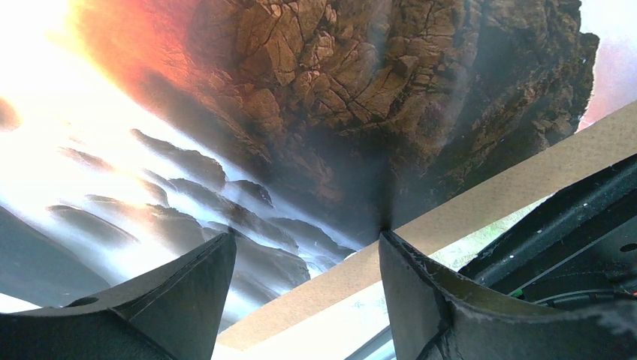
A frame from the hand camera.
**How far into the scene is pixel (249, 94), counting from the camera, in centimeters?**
Around 9.8 centimeters

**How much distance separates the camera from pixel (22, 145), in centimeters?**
Around 11.6 centimeters

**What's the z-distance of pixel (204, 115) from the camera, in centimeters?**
Around 10.4 centimeters

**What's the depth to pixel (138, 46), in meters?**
Around 0.089 meters

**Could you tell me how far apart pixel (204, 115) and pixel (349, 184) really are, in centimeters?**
Around 5.7 centimeters

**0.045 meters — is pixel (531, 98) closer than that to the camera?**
No

